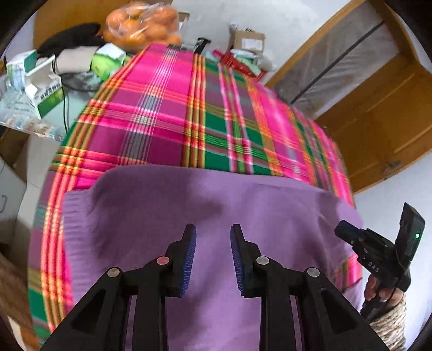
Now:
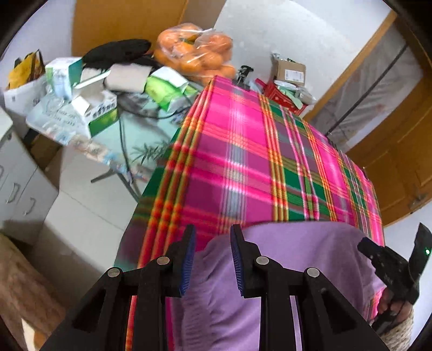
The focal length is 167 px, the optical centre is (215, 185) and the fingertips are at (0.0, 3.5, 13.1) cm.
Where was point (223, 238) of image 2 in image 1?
[110, 171]
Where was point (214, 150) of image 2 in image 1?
[127, 101]
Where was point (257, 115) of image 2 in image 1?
[186, 70]
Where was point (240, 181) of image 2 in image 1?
[147, 124]
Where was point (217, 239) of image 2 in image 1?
[105, 173]
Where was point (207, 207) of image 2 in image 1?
[109, 149]
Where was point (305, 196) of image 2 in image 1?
[232, 139]
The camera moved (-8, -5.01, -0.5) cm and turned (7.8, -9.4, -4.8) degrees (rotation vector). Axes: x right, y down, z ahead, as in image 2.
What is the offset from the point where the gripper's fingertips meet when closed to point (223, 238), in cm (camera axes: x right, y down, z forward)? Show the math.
In image 1: (110, 171)
Lens distortion: too large to triangulate
Estimated depth ~ 15.0 cm
Right of the camera ~ 0.8 cm
Down from the camera ~ 4.9 cm
Offset = (right, down, depth) - fingertips = (0.8, 4.9, 15.0) - (0.0, 3.5, 13.1) = (0.8, 1.4, 1.9) cm
Between the fingers? no
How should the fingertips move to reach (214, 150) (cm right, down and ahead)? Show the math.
In image 1: (127, 101)
Lens distortion: too large to triangulate
Estimated depth ~ 22.3 cm
Right of the camera = (x - centre x) * depth / focal length = (214 - 215) * 22.3 / 167 = -0.1 cm
Down from the camera = (y - centre y) * depth / focal length = (150 - 185) * 22.3 / 167 = -4.7 cm
Offset = (right, down, depth) - fingertips = (-0.1, -4.7, 22.3) - (0.0, 3.5, 13.1) = (-0.1, -8.2, 9.2) cm
Between the fingers? no
